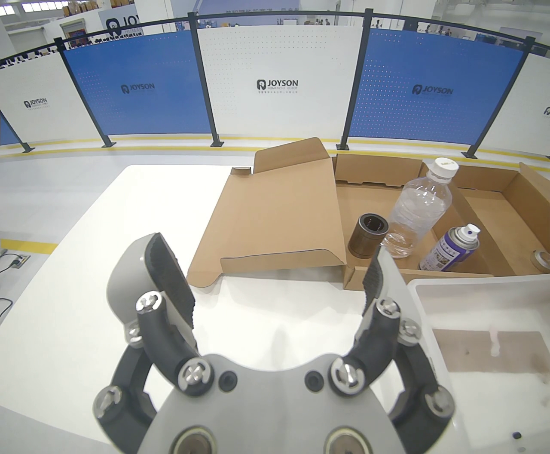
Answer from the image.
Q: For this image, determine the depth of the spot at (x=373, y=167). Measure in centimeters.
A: 49.0
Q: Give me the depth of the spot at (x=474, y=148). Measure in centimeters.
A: 215.2
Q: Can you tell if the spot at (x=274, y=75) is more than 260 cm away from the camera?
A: No
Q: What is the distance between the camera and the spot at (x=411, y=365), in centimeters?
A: 7.2
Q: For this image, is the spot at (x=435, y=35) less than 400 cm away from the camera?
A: Yes
